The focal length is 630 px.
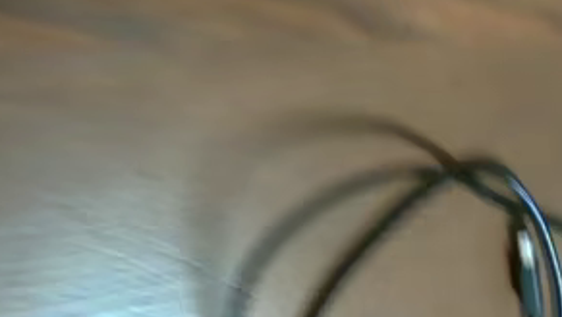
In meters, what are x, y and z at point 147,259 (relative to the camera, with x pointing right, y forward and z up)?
(-0.041, 0.205, -0.032)

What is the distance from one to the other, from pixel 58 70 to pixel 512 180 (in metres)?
0.174

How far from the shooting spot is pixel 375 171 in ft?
0.750

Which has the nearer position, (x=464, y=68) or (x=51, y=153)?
(x=51, y=153)

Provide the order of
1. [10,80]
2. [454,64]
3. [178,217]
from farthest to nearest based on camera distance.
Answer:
1. [454,64]
2. [178,217]
3. [10,80]

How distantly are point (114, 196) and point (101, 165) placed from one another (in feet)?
0.034

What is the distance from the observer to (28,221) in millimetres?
192

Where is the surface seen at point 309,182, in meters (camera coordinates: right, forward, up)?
(0.011, 0.220, -0.008)

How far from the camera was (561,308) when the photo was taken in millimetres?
270

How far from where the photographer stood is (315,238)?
0.735 ft

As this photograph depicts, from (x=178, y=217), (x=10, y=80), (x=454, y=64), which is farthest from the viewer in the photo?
(x=454, y=64)

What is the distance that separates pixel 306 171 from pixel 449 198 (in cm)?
6.2

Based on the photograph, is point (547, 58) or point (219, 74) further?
point (547, 58)

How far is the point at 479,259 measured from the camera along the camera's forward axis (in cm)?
25.0

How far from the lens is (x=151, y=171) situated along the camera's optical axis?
0.202 m

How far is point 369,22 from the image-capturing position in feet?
0.724

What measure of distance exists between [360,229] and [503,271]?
7.2 cm

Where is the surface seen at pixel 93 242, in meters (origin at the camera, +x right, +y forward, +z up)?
(-0.055, 0.199, -0.025)

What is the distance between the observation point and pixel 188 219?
208 mm

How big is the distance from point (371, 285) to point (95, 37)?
0.128 m

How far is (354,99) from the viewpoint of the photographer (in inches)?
8.76

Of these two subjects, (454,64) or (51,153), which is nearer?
(51,153)

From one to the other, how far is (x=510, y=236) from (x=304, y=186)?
3.84 inches
